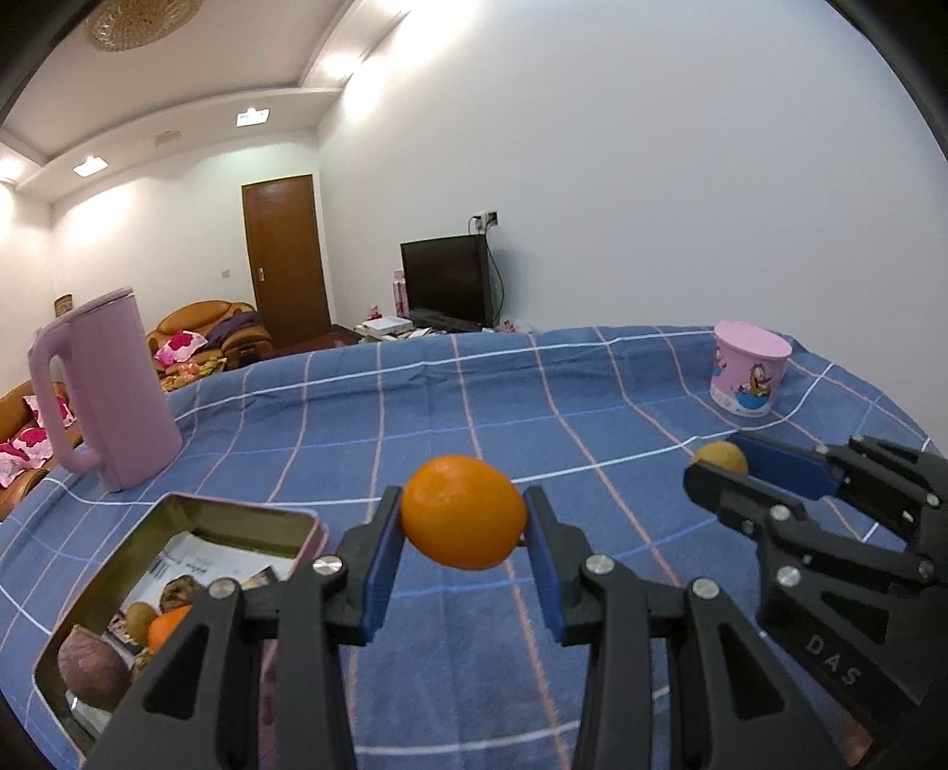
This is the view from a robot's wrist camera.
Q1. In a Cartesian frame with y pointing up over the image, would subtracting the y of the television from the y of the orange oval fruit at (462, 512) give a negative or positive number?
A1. Negative

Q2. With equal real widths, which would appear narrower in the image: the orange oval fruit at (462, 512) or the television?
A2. The television

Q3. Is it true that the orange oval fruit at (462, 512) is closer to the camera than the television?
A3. Yes

